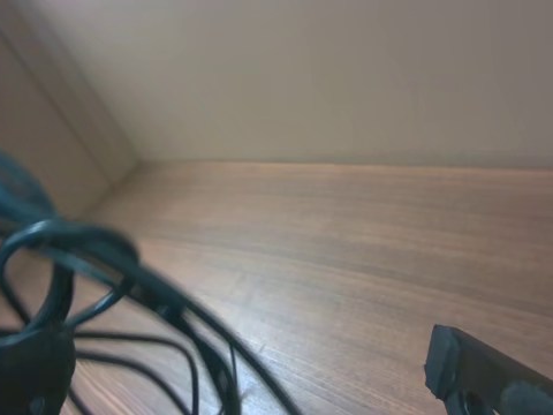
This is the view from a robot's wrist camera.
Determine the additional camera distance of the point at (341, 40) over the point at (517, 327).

6.8 inches

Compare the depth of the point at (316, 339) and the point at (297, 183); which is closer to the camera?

the point at (316, 339)

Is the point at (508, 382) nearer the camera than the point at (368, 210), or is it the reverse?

the point at (508, 382)

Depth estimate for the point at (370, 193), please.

24.5 inches

